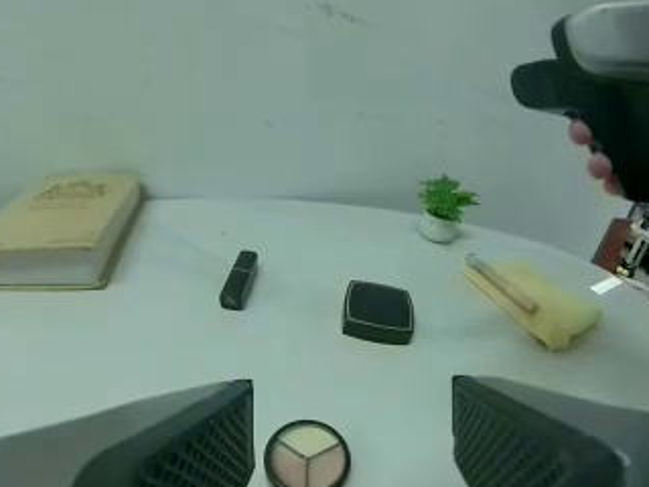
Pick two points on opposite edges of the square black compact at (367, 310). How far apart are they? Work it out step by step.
Actual size ≈ 6.6 cm
Edge pixels: (343, 306), (412, 320)
Apparent size = √((412 − 343)² + (320 − 306)²) = 70 px
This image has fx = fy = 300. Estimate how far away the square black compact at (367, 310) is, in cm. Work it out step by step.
Depth = focal length × actual size ÷ apparent size = 300 × 6.6 ÷ 70 = 28.3 cm
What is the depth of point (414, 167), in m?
0.62
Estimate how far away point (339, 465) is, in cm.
15.1
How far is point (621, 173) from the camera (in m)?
0.14
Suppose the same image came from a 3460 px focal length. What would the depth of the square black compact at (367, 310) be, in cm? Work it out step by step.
Depth = focal length × actual size ÷ apparent size = 3460 × 6.6 ÷ 70 = 326.2 cm
